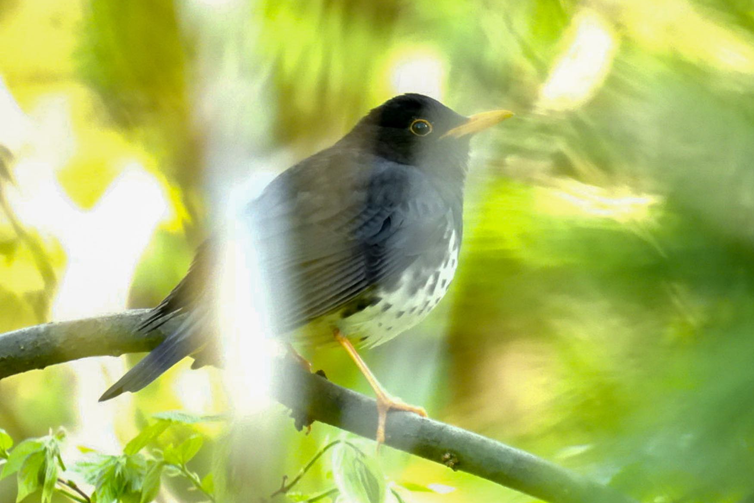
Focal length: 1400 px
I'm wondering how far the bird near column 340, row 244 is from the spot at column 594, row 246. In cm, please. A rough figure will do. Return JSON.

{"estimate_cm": 26}

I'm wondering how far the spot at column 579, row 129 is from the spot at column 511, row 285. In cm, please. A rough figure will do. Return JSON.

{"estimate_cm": 4}

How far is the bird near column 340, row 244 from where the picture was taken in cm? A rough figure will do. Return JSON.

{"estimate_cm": 55}

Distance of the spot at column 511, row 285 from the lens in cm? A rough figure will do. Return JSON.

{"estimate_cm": 32}

